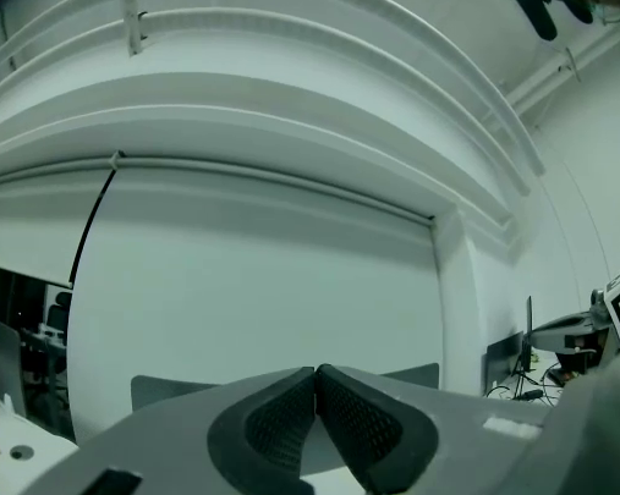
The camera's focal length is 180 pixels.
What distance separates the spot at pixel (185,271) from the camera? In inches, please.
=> Around 22.7 inches.
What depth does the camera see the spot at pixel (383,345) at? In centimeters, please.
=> I'd say 68.2 centimeters.
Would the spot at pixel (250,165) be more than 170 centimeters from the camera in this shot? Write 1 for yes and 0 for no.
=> 0
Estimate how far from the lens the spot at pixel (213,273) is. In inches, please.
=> 23.8 inches or so.
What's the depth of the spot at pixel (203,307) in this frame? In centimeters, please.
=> 55.2 centimeters, roughly.
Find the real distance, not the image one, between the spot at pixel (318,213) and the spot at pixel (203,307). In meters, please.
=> Around 0.594 meters.
